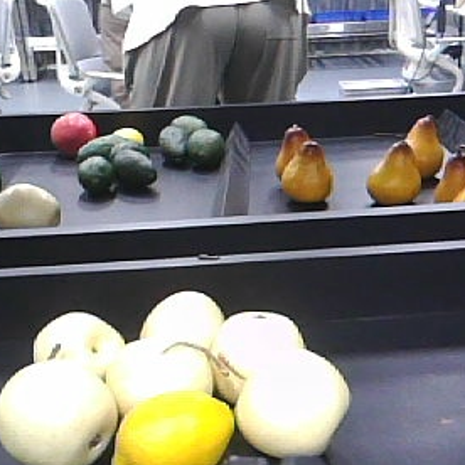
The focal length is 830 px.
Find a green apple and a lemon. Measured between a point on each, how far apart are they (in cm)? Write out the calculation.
Green apple: at (56, 411), depth ≈ 58.9 cm
Lemon: at (172, 438), depth ≈ 57.7 cm
Difference across the image ≈ 8.5 cm
Depth difference = 58.9 − 57.7 = 1.2 cm
Straight-line distance = √(difference across the image² + depth difference²) = √(8.5² + 1.2²) = 8.6 cm
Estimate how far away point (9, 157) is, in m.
1.542
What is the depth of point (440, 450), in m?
0.631
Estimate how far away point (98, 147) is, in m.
1.416
